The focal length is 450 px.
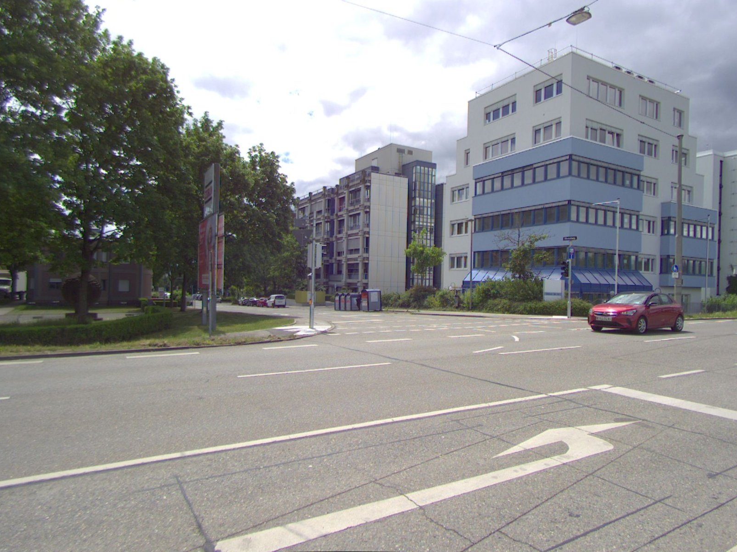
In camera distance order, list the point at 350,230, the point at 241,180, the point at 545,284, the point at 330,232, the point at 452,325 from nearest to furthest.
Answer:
the point at 452,325 → the point at 241,180 → the point at 545,284 → the point at 350,230 → the point at 330,232

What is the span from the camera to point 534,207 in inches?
1634

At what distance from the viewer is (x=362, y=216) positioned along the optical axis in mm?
64829

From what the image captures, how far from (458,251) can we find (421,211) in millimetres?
19178

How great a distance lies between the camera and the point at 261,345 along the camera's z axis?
1073 centimetres

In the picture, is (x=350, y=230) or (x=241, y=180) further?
(x=350, y=230)

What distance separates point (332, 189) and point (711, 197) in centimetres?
5277

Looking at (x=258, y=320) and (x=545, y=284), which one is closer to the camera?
(x=258, y=320)

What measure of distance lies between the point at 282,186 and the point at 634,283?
32.4 meters

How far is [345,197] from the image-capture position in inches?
2714

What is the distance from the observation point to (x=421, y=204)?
226 ft

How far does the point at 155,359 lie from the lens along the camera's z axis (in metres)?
8.83

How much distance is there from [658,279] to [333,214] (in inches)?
1792

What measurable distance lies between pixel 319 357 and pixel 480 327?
341 inches

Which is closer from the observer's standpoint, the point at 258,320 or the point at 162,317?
the point at 162,317

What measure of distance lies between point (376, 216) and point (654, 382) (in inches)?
2309

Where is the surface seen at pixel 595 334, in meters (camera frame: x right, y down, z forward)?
(7.00, 1.73, 14.34)

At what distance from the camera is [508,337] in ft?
43.3

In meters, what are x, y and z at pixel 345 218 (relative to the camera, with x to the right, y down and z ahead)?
(-3.54, -8.37, 68.86)

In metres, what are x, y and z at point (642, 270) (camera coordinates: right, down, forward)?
(26.80, -0.53, 45.75)

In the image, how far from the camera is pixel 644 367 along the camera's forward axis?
338 inches

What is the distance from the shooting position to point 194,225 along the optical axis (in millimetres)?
24514

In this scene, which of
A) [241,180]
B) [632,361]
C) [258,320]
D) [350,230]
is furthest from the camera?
[350,230]
